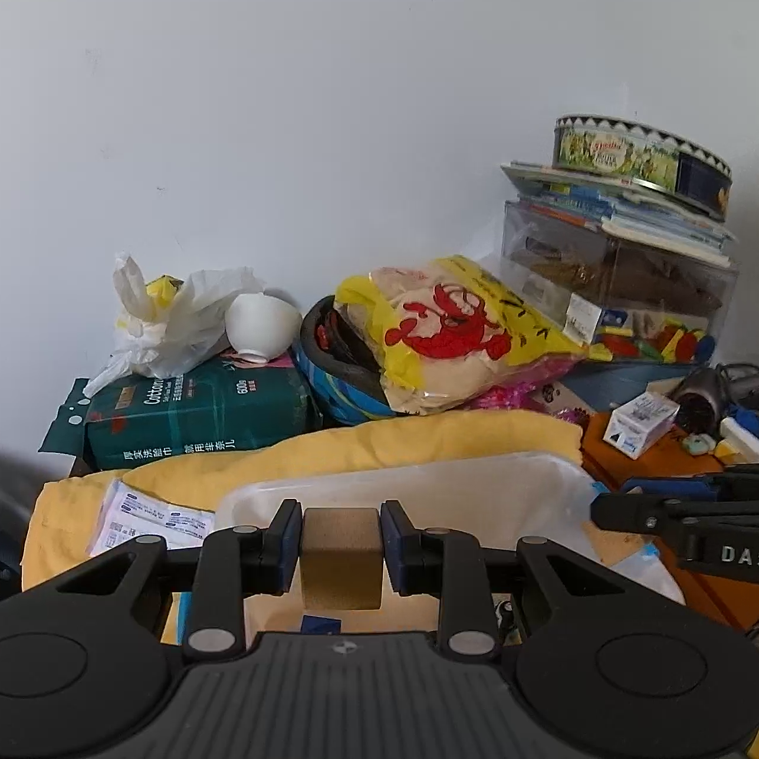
- Copying the photo's arrangement of the tan wooden block near x=341, y=556 and the green tissue pack onto a shelf, which side would the tan wooden block near x=341, y=556 occupy, right or left?
- right
- Starting at the tan wooden block near x=341, y=556 in the picture, which horizontal direction leads away from the green tissue pack, right or left?
- right
